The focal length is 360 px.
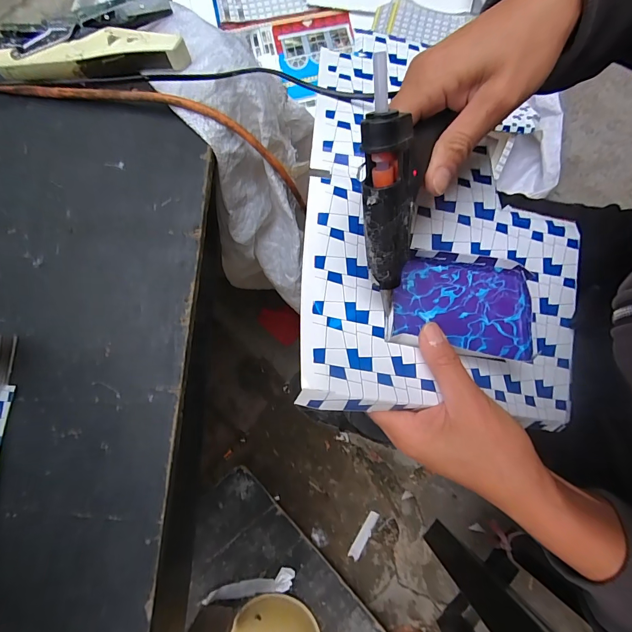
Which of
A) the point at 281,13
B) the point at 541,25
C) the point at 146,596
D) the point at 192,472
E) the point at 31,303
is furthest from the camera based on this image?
the point at 281,13

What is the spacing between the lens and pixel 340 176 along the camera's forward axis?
280mm

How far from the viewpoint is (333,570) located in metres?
0.73

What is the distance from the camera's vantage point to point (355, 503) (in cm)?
76.0

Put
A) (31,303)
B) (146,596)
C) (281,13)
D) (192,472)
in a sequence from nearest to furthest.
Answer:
(146,596), (31,303), (192,472), (281,13)

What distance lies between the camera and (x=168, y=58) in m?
0.33

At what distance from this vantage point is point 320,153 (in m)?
0.29

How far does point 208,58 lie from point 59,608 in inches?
18.53

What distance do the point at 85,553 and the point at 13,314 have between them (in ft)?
0.66

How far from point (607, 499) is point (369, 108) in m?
0.34

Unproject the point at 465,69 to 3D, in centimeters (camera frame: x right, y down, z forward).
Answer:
(8.3, -13.6, 20.2)

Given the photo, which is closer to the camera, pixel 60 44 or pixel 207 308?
pixel 60 44

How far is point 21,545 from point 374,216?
35.2cm

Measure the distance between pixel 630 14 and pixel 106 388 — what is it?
443 millimetres

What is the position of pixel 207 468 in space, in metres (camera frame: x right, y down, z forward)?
(-0.225, 0.316, 0.753)

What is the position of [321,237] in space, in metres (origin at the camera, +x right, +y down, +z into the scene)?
(0.004, -0.056, 0.259)

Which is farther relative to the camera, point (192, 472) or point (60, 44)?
point (192, 472)

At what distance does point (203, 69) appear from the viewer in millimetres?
340

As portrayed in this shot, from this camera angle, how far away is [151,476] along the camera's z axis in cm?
28.0

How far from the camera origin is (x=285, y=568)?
2.380ft

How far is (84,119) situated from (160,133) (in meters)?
0.08

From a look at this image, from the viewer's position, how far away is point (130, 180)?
324mm
